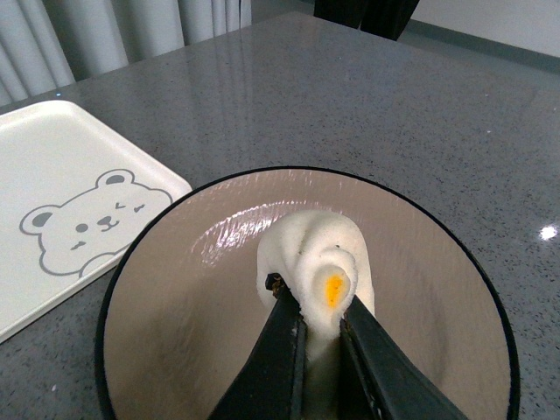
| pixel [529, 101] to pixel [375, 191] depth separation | 23.1 cm. |
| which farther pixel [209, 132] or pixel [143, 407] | Pixel [209, 132]. |
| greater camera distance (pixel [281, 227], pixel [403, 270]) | Pixel [403, 270]. |
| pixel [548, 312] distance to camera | 24.6 cm. |
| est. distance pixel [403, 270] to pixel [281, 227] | 16.1 cm. |
